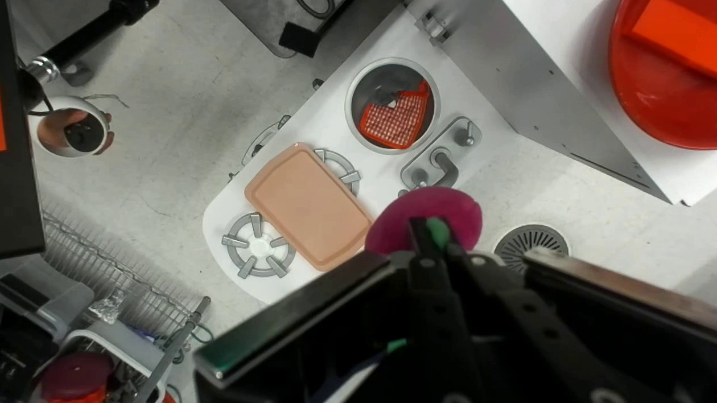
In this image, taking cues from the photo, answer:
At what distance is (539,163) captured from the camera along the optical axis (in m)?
1.176

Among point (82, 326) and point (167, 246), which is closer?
point (82, 326)

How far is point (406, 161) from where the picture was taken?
0.743 meters

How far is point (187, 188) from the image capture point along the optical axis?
1244mm

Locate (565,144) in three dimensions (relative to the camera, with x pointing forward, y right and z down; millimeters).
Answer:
(504, 250, -68)

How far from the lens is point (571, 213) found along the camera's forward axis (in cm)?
122.1

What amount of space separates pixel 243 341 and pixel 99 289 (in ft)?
4.605

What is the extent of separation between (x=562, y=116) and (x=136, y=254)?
1300 millimetres

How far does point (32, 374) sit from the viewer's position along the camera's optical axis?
1035 mm

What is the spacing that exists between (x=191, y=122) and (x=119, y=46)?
0.262m

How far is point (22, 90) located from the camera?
0.851 ft

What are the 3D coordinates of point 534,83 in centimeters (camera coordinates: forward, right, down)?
(41.6, 17.5, -11.8)

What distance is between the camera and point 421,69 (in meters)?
0.693

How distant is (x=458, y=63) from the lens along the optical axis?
663mm

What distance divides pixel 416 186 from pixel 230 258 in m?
0.385

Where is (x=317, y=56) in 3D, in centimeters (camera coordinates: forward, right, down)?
(110.4, -10.9, -38.4)

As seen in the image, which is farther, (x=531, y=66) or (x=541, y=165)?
(x=541, y=165)

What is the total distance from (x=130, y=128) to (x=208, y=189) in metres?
0.272

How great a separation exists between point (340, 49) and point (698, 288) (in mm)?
1296

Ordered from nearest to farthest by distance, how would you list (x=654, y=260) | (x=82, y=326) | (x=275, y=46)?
(x=275, y=46) < (x=82, y=326) < (x=654, y=260)

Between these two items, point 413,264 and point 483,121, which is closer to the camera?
point 413,264

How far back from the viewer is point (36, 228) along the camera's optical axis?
257 mm

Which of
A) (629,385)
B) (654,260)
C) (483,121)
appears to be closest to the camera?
(629,385)
